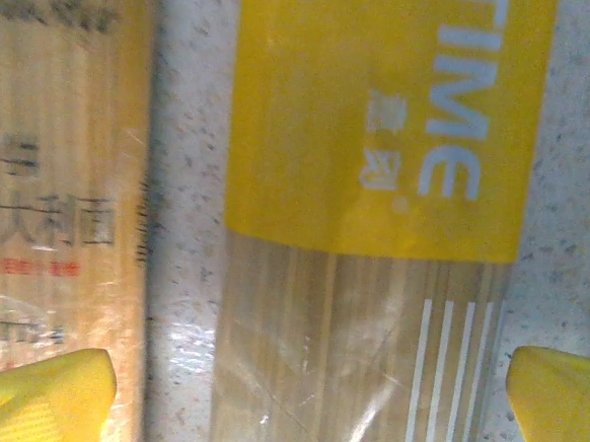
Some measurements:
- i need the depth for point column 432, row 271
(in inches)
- 4.6 inches
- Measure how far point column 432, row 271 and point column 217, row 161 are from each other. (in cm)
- 7.5 centimeters
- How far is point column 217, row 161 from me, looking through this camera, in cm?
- 12.8 centimeters
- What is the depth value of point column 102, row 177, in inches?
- 4.4 inches
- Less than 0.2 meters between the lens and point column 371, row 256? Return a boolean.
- True
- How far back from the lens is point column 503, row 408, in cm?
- 12.5 centimeters
